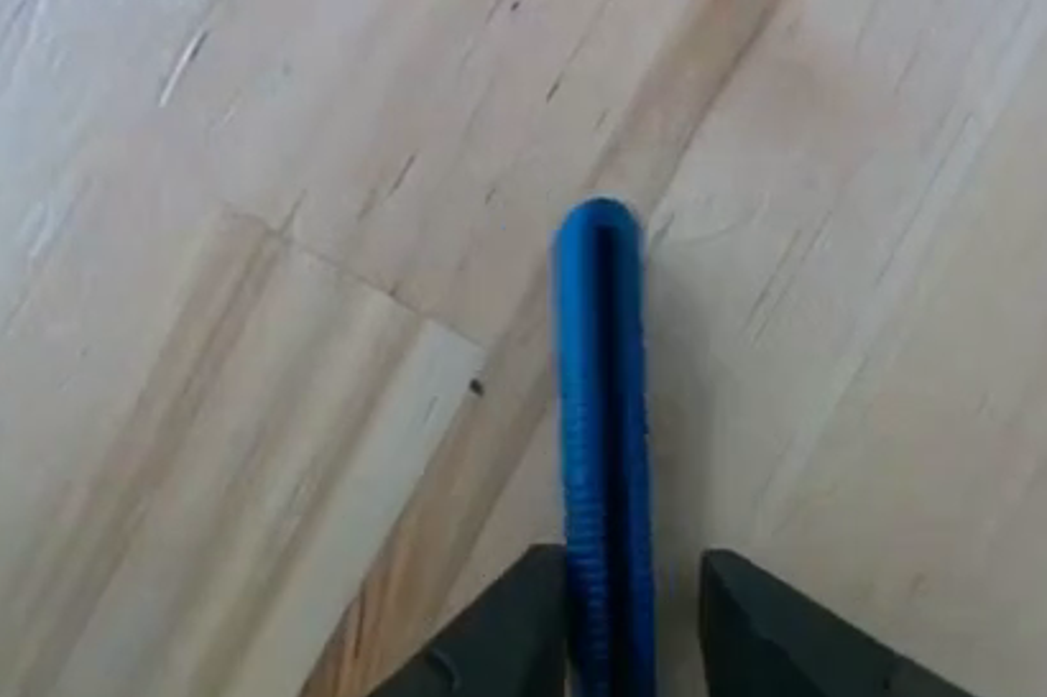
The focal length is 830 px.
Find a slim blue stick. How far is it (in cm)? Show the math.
Pixel: (601, 445)
Edges: (567, 552), (651, 549)
Size in pixels = sqrt((651 - 567)**2 + (552 - 549)**2) = 84 px
True size ~ 1.0 cm
Depth = focal length * true size / size in pixels = 830 * 1.0 / 84 = 9.9 cm
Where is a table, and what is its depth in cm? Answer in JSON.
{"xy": [113, 368], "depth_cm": 11.1}
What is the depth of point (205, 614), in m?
0.111
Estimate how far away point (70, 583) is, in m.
0.111
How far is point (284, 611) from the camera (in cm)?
11.1
